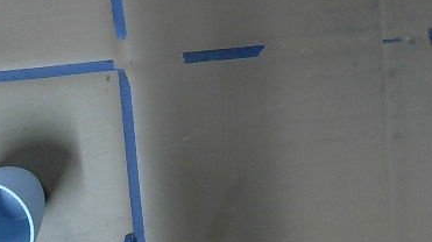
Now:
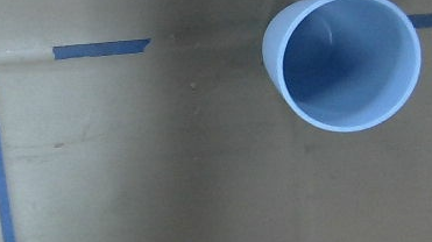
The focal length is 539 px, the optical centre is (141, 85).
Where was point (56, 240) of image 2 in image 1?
[180, 223]
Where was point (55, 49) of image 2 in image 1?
[185, 54]
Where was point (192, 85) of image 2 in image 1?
[299, 84]
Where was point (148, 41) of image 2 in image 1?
[262, 47]
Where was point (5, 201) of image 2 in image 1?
[136, 188]
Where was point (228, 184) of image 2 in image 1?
[330, 169]
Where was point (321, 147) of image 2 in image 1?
[408, 135]
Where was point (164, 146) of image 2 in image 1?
[275, 136]
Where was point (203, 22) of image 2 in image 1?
[307, 31]
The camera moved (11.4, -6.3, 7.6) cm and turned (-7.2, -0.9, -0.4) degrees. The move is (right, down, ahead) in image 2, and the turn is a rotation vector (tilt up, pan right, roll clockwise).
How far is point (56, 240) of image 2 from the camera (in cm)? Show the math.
Same point in image 1: (180, 223)
Lens distortion: small
With the camera's turn undone = (180, 223) rotated by (7.2, 0.9, 0.4) degrees = (187, 153)
Parallax in x = 187 - 56 = 131 px
Pixels from centre = 187 - 141 = 46 px
Depth = (focal length * move right - pixels from centre * move ahead) / parallax = (539 * 11.4 - 46 * 7.6) / 131 = (6144.6 - 349.6) / 131 = 5795 / 131 = 44.2 cm
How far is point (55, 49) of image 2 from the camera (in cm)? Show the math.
Same point in image 1: (185, 54)
Lens distortion: small
With the camera's turn undone = (185, 54) rotated by (7.2, 0.9, 0.4) degrees = (195, -15)
Parallax in x = 195 - 55 = 140 px
Pixels from centre = 195 - 141 = 54 px
Depth = (focal length * move right - pixels from centre * move ahead) / parallax = (539 * 11.4 - 54 * 7.6) / 140 = (6144.6 - 410.4) / 140 = 5734.2 / 140 = 41.0 cm
